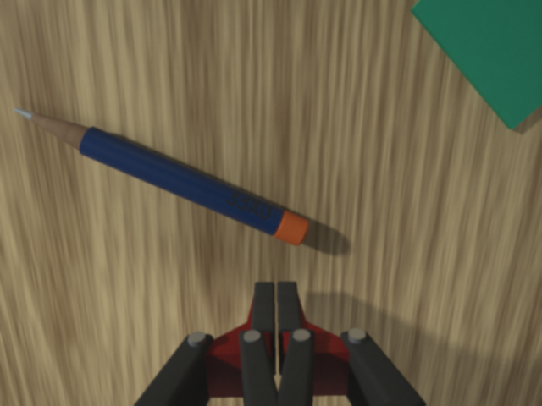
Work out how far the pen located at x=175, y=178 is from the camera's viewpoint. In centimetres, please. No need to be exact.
12 centimetres
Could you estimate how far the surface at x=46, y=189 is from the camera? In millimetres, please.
134 millimetres
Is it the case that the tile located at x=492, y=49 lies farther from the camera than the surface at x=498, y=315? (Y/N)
N
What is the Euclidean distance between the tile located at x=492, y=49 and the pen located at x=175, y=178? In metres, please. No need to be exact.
0.11 metres
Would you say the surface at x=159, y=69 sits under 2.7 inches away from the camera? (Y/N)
N
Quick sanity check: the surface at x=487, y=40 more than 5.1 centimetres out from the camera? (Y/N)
Y
